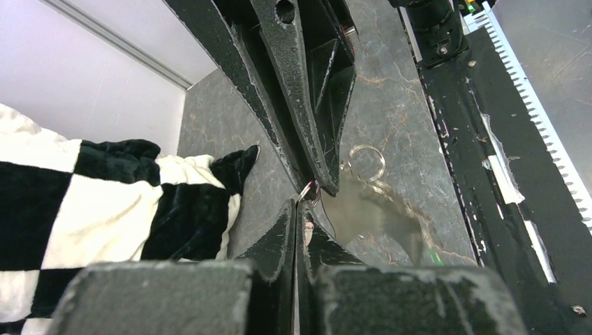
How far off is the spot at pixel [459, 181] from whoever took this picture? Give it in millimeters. Maybe 422 millimeters.
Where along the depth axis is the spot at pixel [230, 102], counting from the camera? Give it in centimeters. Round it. I'd estimate 84 centimeters.
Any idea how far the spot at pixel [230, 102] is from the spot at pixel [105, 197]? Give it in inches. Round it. About 17 inches apart.
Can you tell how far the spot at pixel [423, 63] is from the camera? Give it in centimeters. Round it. I'd say 52 centimeters.
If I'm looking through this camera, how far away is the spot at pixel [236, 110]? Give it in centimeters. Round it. Approximately 81 centimeters.
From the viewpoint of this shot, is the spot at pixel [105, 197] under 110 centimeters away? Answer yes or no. Yes.
